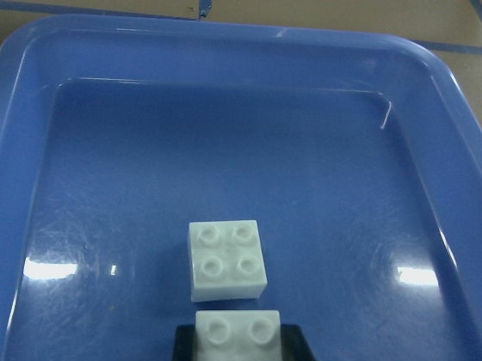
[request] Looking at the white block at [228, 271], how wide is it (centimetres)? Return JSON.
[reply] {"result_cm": 3.2}
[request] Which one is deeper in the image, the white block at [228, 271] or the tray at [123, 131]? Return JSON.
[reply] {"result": "tray"}
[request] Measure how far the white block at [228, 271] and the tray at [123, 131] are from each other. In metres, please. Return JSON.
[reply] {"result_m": 0.111}
